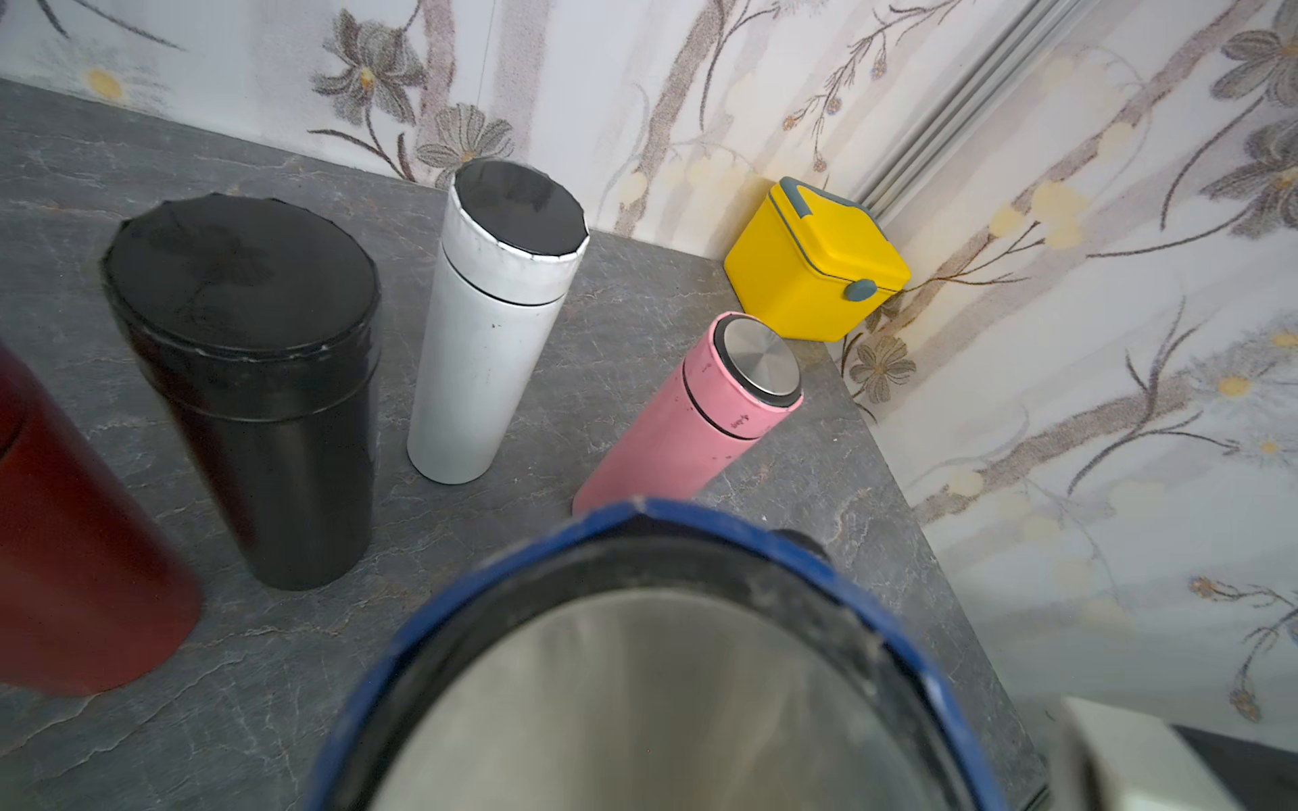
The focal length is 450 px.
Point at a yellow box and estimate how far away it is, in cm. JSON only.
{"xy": [813, 265], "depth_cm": 58.2}
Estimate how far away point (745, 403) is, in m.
0.23
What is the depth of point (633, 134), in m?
0.56
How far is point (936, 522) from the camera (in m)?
0.68
